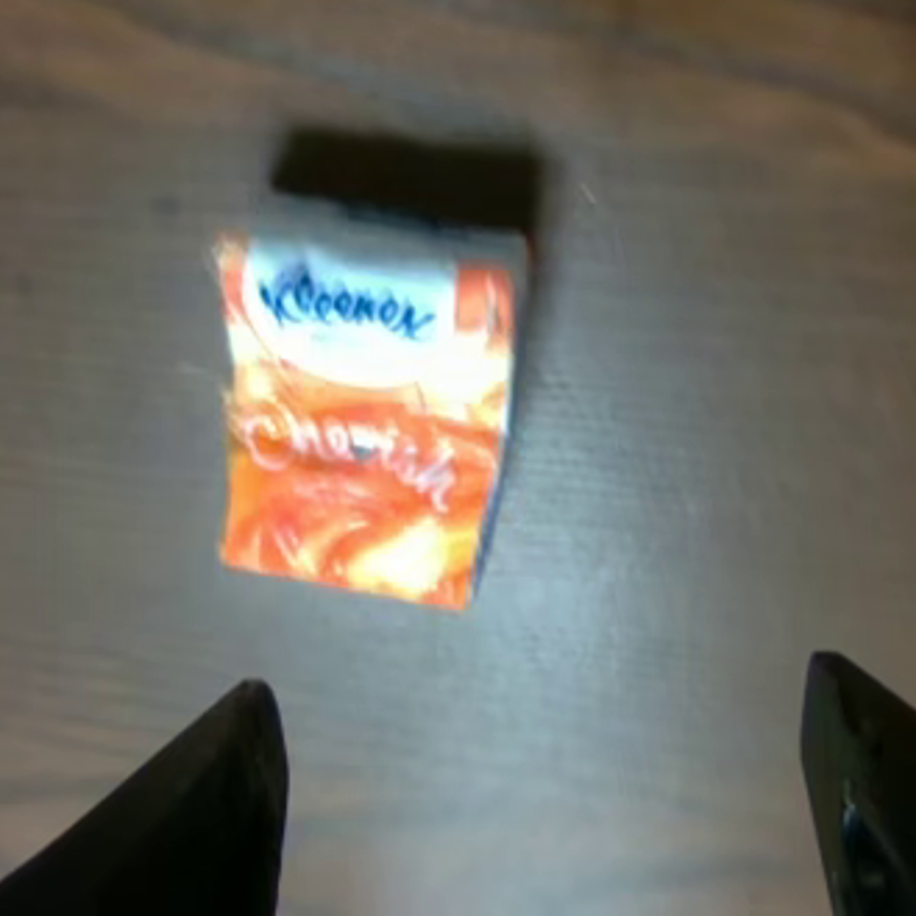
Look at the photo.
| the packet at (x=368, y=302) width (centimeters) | 5.1 |
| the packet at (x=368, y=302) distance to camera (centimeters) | 15.3 |
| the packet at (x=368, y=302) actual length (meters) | 0.072 |
